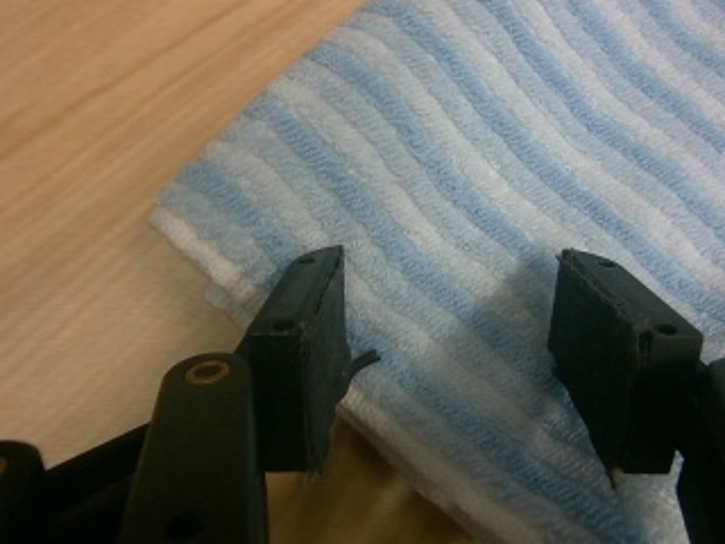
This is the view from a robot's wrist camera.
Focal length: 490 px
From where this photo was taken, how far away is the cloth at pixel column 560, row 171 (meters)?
0.122 meters
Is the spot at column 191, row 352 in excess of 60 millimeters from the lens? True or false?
True
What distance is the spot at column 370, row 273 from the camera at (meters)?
0.103 meters
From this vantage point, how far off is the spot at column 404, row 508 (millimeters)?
102 millimeters
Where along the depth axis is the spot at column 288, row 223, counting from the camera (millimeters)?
105 millimeters
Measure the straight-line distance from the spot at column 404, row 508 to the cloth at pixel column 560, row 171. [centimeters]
8.9 centimeters
